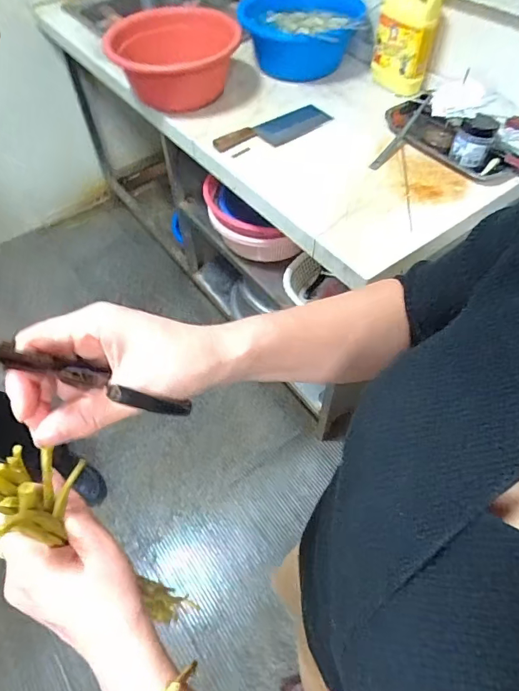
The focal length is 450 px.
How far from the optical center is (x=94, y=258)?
6.948 feet

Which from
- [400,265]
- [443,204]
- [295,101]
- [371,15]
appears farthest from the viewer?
[295,101]

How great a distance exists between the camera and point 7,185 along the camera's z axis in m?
1.92

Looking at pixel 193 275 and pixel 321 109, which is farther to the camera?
pixel 193 275

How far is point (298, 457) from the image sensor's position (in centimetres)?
144.0

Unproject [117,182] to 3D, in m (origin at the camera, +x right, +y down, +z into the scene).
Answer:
(-0.687, -0.787, 2.145)

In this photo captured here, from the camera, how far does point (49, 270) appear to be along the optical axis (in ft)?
6.72

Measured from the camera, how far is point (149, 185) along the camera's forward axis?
2199mm

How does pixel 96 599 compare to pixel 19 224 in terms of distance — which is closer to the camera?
pixel 96 599

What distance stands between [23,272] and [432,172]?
1.78 metres

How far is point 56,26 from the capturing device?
1.41 metres

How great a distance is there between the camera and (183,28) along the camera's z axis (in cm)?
107.6

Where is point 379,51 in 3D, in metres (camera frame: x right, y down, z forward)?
(0.296, -0.727, 1.106)

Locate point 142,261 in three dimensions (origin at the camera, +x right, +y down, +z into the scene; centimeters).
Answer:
(-49.4, -35.6, 187.3)

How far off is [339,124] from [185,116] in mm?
374

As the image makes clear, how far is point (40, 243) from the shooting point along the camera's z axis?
6.523ft

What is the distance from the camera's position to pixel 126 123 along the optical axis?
184.9 centimetres

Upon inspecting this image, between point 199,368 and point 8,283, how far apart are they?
2050 millimetres

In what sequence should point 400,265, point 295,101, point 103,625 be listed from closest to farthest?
point 103,625, point 400,265, point 295,101

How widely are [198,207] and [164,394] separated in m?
1.24

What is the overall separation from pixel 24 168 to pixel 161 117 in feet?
3.74

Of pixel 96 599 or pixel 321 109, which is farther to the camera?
pixel 321 109

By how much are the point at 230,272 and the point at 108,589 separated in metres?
1.39
